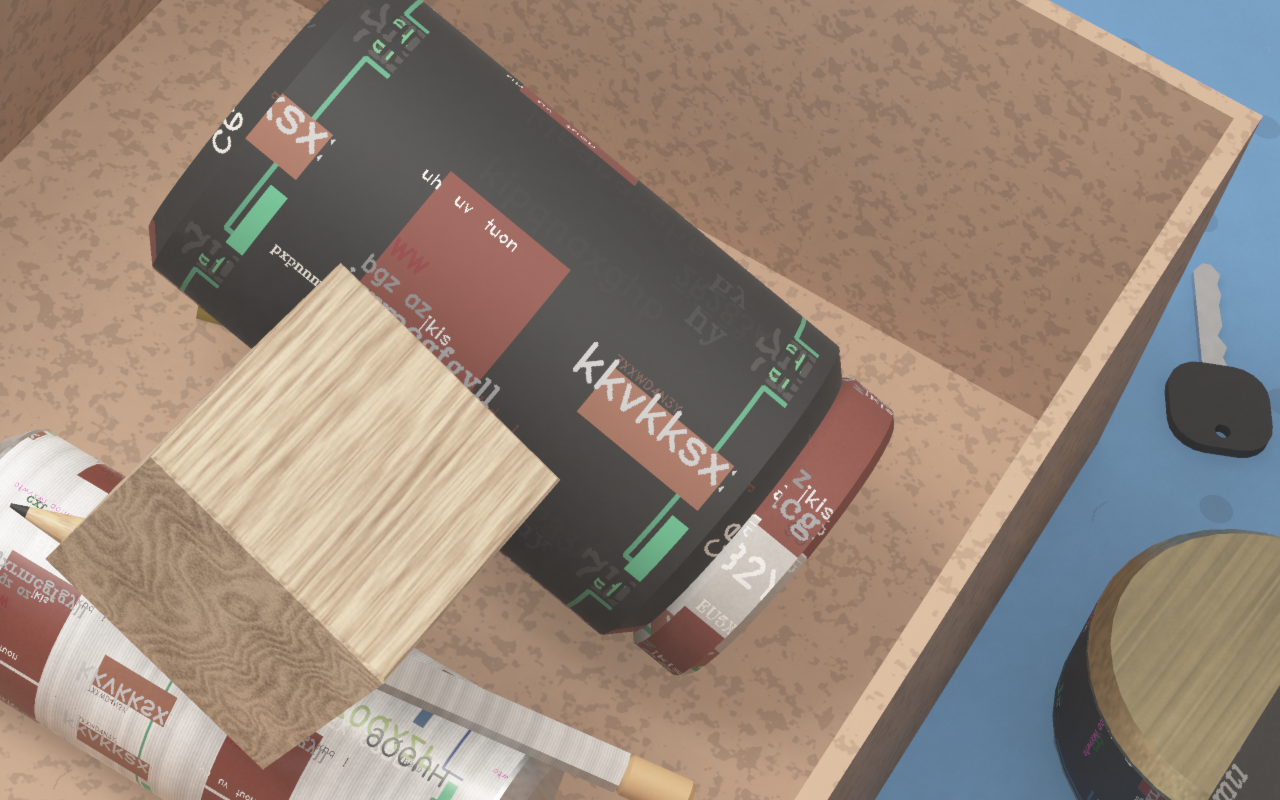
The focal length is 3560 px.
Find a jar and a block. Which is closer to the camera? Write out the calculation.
Jar: at (538, 317), depth ≈ 73.3 cm
Block: at (305, 521), depth ≈ 65.7 cm
Compare the depths: 65.7 < 73.3
Closer: block
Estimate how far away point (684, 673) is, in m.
0.768
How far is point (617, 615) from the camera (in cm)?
75.5
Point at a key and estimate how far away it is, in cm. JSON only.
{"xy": [1216, 388], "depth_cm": 88.1}
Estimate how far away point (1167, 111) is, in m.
0.779
